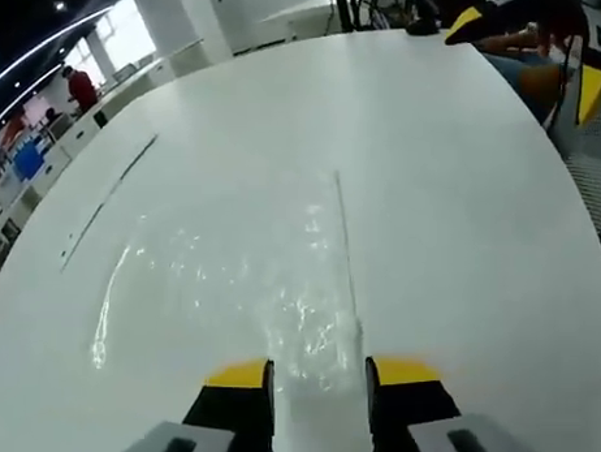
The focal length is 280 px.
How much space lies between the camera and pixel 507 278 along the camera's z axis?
0.13m

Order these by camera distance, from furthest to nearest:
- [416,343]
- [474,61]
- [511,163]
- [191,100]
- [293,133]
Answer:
[191,100] > [474,61] > [293,133] > [511,163] > [416,343]

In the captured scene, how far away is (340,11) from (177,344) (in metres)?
0.98

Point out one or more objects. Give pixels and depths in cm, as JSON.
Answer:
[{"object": "table", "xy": [455, 177], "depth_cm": 19.2}, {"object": "zip bag", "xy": [246, 275], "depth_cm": 19.0}]

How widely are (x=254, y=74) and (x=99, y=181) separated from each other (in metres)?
0.39

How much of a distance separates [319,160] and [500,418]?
9.49 inches

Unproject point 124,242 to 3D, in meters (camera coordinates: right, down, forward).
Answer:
(-0.200, 0.017, 0.268)

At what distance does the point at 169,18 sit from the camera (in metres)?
2.85

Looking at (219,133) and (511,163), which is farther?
(219,133)

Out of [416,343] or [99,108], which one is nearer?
[416,343]

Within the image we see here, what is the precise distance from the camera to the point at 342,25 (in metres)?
0.75

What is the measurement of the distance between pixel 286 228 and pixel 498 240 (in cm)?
15.2

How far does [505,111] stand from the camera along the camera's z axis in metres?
0.23

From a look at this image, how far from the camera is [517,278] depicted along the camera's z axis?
0.13 metres

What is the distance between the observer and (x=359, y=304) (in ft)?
0.50

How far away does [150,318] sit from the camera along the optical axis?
0.621ft

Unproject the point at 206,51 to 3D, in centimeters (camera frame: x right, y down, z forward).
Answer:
(-138.4, -247.9, 322.9)

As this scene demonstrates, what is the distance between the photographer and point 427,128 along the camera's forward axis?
24.3cm
